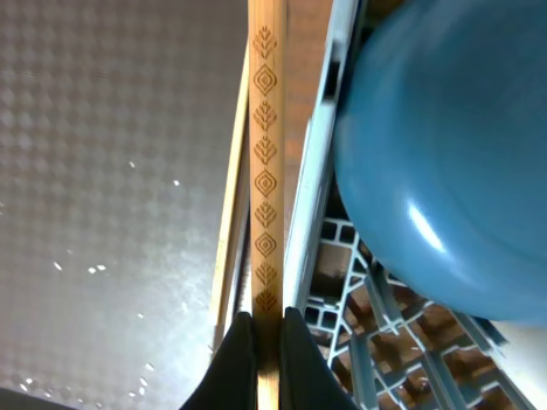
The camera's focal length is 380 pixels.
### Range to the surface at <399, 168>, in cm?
18.1 cm.

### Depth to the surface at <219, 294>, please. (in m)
0.310 m.

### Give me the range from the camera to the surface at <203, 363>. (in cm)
32.3 cm.

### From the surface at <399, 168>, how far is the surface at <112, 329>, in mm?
282 mm.

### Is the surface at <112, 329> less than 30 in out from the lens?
Yep.

